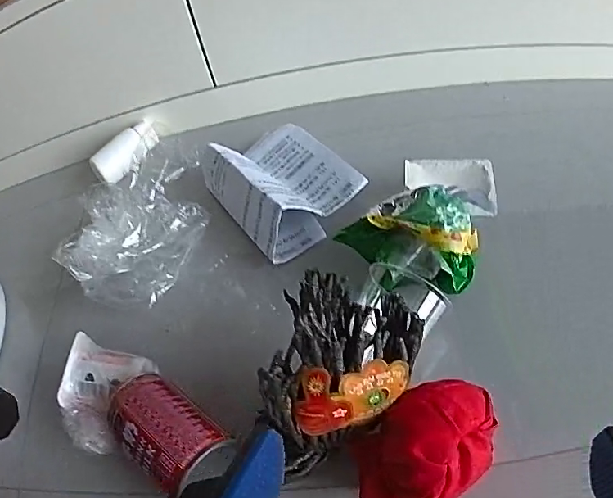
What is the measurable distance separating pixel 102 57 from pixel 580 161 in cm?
52.6

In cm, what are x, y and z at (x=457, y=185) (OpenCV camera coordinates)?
(12.3, -5.4, 40.3)

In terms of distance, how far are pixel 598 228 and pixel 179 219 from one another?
1.197 ft

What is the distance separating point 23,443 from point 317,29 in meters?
0.490

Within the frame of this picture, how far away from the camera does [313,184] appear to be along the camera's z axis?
0.455 meters

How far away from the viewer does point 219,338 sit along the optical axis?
395 mm

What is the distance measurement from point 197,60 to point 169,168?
124 millimetres

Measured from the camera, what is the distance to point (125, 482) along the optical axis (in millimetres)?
337

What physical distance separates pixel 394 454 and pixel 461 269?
0.152 meters

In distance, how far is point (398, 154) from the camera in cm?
48.2

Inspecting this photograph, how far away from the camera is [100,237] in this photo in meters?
0.412

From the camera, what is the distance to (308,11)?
19.03 inches

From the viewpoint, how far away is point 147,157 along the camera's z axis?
58.7 cm

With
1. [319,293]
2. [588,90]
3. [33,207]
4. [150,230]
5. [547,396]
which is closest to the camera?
[319,293]

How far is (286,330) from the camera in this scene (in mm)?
385

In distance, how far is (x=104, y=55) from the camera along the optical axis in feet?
1.699

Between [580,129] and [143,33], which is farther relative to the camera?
[143,33]

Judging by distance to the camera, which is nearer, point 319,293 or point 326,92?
point 319,293

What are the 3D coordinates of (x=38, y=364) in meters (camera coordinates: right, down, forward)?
(-0.268, 0.100, 0.433)

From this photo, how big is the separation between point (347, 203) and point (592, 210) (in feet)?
0.717

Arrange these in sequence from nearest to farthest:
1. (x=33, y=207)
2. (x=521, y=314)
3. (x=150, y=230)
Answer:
(x=521, y=314), (x=150, y=230), (x=33, y=207)

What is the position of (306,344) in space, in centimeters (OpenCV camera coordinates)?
(-0.1, 4.7, 25.1)

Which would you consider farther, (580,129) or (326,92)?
(326,92)
